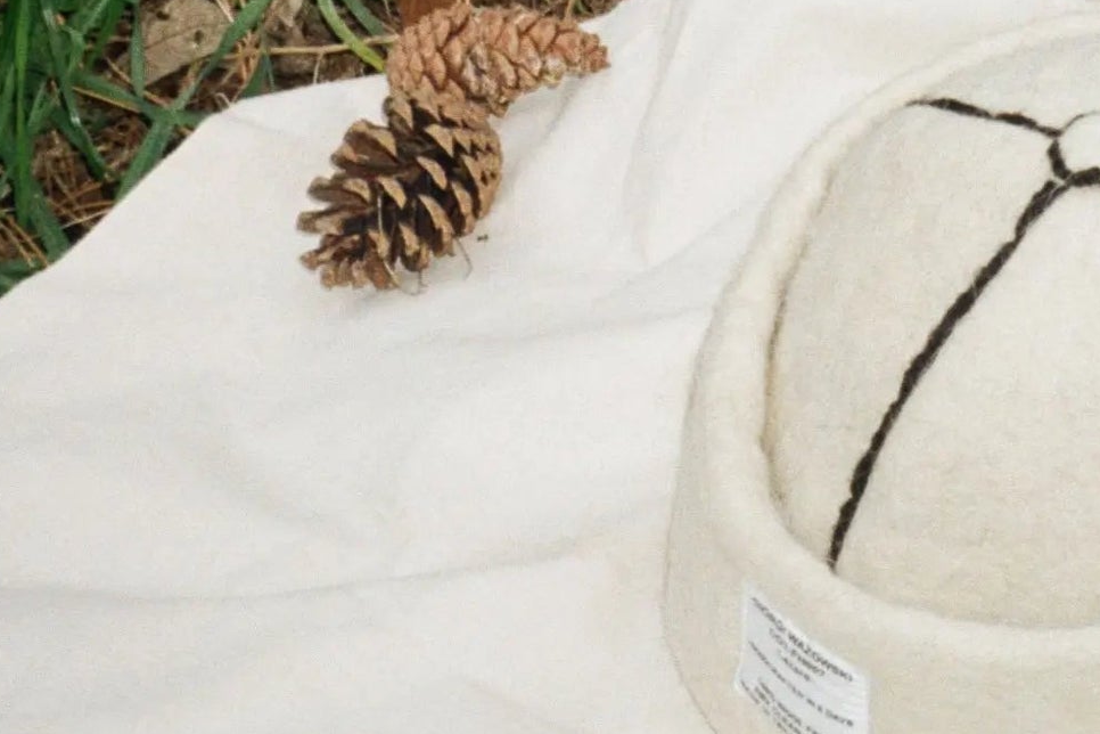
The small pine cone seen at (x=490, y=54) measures 0.031 meters across.
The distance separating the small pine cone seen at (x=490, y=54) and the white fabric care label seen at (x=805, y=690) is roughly 0.281 meters.
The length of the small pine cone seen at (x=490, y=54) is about 0.070 meters.
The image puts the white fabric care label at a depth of 0.866 meters.
